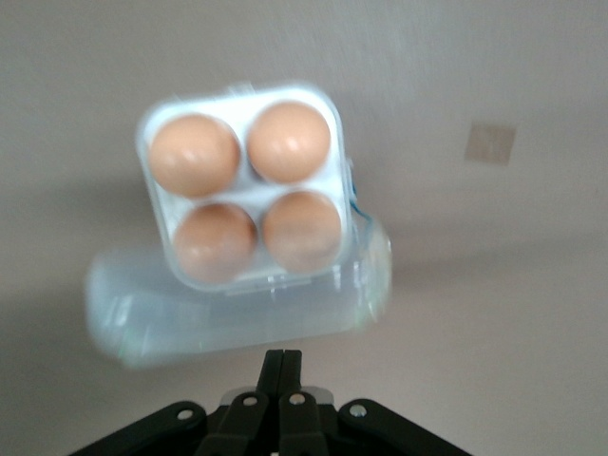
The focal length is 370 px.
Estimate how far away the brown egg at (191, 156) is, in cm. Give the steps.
Physical span ≈ 4.5 cm
Edge pixels: (148, 156), (239, 156)
Span in pixels = 239 − 148 = 91 px
Distance = focal length × physical span / span in pixels = 370 × 4.5 / 91 = 18.3 cm
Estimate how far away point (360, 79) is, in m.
0.21
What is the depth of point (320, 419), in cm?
11.3
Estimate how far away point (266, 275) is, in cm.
20.3
